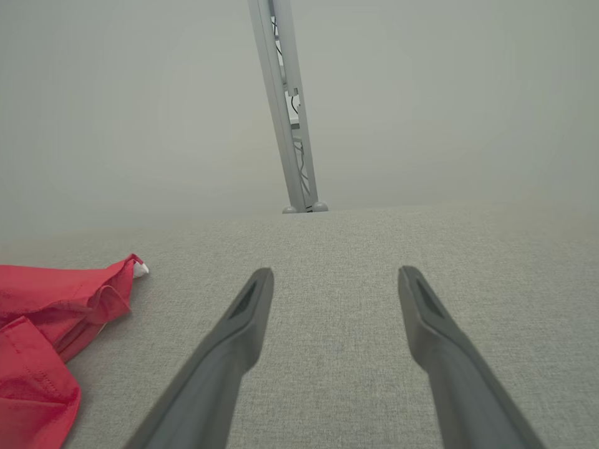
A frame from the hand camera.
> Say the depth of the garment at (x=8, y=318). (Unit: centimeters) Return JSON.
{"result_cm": 22.8}
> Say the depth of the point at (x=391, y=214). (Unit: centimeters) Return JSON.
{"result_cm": 40.8}
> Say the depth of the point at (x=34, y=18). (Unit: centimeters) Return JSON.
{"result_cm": 65.1}
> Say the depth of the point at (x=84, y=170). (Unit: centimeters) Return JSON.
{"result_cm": 79.2}
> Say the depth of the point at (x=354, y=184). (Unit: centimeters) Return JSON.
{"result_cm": 73.0}
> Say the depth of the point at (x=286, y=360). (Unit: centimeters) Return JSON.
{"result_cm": 21.0}
